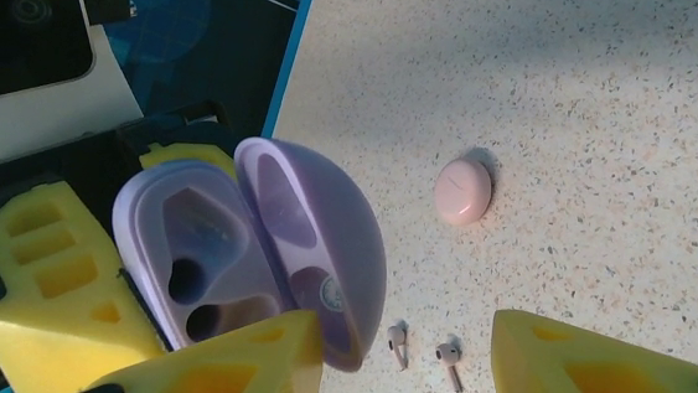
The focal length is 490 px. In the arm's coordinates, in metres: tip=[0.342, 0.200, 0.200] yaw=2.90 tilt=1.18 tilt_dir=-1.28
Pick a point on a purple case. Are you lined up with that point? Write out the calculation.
Purple case: at (221, 256)
Spot straight below the gripper: (405, 332)
Error right in the image: about -0.014 m
Error up in the image: about 0.012 m
Image right, in the arm's axes = (cos(yaw), sin(yaw)) = (cos(2.90), sin(2.90)) = (-0.971, 0.239)
Image up, in the arm's axes = (-sin(yaw), cos(yaw)) = (-0.239, -0.971)
Move = error right * image right + error up * image up = -0.014 * (-0.971, 0.239) + 0.012 * (-0.239, -0.971) = (0.011, -0.015) m
Target = tip + move = (0.342, 0.200) + (0.011, -0.015) = (0.353, 0.185) m
Length of the move = sqrt(0.011^2 + (-0.015)^2) = 0.019 m
Lined up (within 0.02 m)? 0.019 < 0.02, so yes
